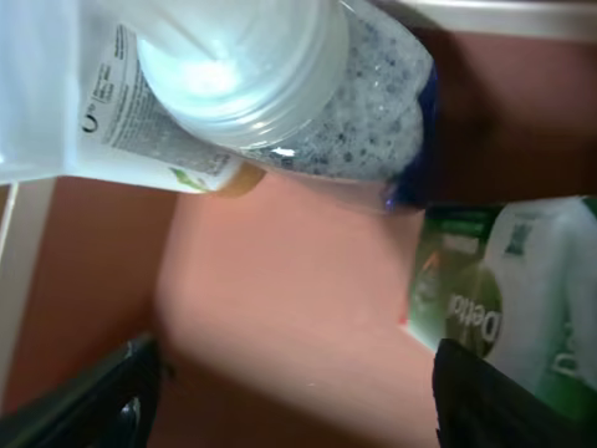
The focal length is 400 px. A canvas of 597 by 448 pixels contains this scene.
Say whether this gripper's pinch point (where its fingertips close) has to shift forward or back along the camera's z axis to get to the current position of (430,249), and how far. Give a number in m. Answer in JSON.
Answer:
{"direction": "forward", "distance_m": 0.063}

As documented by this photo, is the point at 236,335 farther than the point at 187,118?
Yes

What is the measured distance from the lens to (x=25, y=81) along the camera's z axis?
94 millimetres

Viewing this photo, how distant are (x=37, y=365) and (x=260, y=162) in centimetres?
14.0

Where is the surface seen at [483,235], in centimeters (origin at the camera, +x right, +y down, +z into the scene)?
(5.3, 0.3, 11.7)

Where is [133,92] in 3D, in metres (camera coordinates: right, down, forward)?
(-0.050, -0.040, 0.121)

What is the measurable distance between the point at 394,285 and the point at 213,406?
11.4 cm

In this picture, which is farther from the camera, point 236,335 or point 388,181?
point 236,335

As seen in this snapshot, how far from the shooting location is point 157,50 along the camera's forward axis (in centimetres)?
7.6

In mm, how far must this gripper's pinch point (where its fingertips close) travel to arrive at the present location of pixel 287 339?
108

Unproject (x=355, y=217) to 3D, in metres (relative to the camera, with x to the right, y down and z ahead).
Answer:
(0.027, -0.003, 0.194)

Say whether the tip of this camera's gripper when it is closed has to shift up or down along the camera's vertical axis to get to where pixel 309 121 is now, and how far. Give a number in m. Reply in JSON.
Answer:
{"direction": "up", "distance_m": 0.057}

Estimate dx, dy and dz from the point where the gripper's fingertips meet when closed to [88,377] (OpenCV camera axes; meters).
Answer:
(-0.037, -0.006, -0.022)

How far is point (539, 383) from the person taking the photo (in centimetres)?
8.8

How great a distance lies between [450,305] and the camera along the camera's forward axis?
0.125 metres

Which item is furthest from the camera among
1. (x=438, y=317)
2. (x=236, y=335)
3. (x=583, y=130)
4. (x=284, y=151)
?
(x=236, y=335)

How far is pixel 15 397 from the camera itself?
0.160 metres

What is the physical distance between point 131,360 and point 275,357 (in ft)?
0.418

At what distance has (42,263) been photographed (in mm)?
156

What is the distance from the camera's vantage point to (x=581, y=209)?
88 millimetres

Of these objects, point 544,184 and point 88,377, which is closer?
point 88,377

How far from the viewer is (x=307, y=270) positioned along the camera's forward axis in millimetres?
200

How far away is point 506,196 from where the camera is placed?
17.3 centimetres

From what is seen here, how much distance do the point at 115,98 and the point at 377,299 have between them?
0.136 meters

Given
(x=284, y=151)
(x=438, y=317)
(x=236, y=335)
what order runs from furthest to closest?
(x=236, y=335) > (x=438, y=317) > (x=284, y=151)

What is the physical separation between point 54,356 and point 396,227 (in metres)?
0.163

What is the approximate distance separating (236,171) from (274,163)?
3.56 inches
